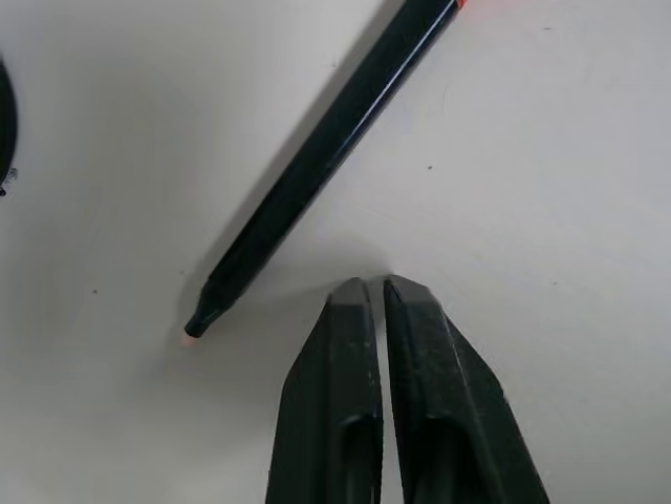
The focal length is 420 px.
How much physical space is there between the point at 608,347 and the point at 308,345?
69 mm

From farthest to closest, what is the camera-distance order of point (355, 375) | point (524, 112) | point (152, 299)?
point (152, 299) → point (524, 112) → point (355, 375)

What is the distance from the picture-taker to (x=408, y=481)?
67 mm

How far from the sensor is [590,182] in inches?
3.38

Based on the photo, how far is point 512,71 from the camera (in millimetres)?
83

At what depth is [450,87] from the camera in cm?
8.5

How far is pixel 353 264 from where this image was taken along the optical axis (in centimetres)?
9.7

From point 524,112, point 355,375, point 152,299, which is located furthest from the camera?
point 152,299

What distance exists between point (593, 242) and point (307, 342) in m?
0.065

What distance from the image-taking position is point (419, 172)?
90 mm

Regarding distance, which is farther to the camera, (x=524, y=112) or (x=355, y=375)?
(x=524, y=112)

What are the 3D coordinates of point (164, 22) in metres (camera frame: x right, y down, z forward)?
(-0.038, -0.051, 0.091)

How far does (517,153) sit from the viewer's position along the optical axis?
0.284 ft

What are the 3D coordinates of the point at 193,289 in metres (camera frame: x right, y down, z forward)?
(-0.036, 0.009, 0.105)

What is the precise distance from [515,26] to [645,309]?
66 mm

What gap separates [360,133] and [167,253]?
0.056m

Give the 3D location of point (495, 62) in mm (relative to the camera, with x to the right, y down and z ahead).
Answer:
(32, -38, 83)

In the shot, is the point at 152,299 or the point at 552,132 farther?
the point at 152,299

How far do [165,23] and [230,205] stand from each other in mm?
42

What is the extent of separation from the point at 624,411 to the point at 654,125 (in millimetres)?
63

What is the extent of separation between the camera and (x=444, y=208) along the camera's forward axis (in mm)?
91

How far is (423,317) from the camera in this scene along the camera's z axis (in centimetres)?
7.6
